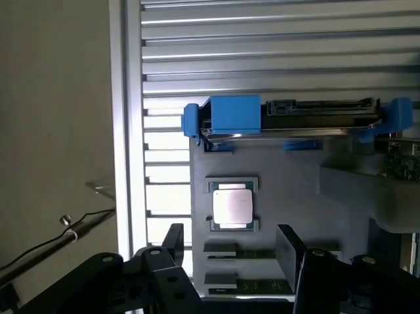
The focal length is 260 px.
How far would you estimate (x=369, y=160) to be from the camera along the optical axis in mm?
275

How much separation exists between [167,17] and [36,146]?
1159mm

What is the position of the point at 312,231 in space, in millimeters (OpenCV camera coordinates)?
(115, 80, 288)

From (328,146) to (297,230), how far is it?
10.0 centimetres

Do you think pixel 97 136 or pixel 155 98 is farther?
pixel 97 136

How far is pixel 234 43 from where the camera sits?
29.0 centimetres

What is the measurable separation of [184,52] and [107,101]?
948mm

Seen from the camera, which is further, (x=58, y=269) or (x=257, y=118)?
(x=58, y=269)

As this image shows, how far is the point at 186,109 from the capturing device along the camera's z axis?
131 mm

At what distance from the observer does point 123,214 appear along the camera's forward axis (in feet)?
0.999

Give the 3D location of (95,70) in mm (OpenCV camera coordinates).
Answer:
(-504, -397, 1132)

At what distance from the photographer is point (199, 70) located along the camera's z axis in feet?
0.966

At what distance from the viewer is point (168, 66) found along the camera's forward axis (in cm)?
29.6

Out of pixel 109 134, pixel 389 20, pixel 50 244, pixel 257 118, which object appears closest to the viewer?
pixel 257 118

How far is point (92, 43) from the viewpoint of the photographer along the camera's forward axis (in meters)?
1.128

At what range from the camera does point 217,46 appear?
0.292 metres

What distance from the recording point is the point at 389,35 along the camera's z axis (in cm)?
27.8

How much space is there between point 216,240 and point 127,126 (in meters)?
0.168

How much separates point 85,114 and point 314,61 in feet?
3.591

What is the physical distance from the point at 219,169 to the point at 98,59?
107.9 centimetres

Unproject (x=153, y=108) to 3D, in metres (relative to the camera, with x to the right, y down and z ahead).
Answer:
(-0.065, -0.059, 0.300)

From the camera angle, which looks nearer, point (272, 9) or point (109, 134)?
point (272, 9)

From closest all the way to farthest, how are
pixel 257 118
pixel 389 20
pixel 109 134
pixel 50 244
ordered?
pixel 257 118 < pixel 389 20 < pixel 50 244 < pixel 109 134
